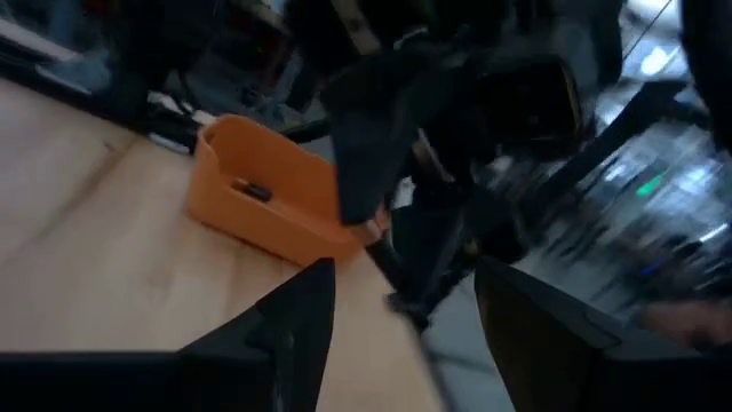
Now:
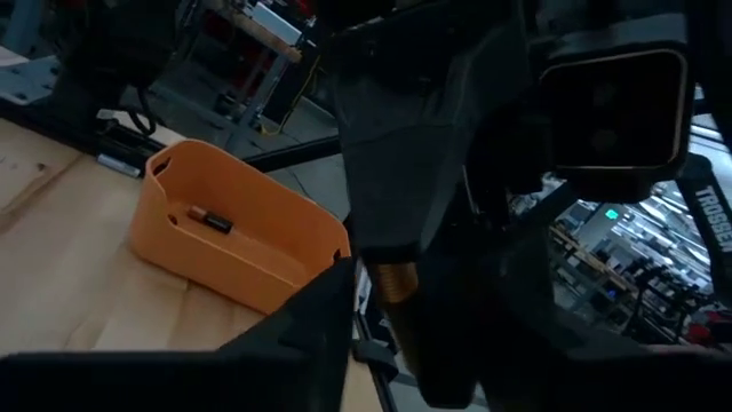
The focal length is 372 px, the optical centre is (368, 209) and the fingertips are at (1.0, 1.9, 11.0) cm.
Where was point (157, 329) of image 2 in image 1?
[218, 278]
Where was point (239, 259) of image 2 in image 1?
[286, 219]
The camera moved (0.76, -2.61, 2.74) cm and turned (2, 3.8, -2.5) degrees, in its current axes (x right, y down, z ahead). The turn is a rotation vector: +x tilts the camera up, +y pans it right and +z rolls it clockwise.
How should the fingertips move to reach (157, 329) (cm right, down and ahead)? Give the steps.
In image 1: (218, 278)
Lens distortion: small
Without the rotation = (218, 278) rotated by (-2, -3.8, 2.5) degrees = (184, 286)
Shift in y = 286 - 329 = -43 px
Pixels from centre = 286 - 209 = 77 px
Depth = (focal length × move down - pixels from centre × move ahead) / shift = (372 × (-2.61) - 77 × 2.74) / (-43) = (-970.92 - 210.98) / (-43) = -1181.9 / (-43) = 27.5 cm
Right of the camera ≈ -15.9 cm
Down from the camera ≈ 8.9 cm
Offset = (right, down, depth) - fingertips = (-15.9, 8.9, 27.5) - (1.0, 1.9, 11.0) = (-16.9, 7.0, 16.5) cm
If I closed now, would that point be between the fingertips? no
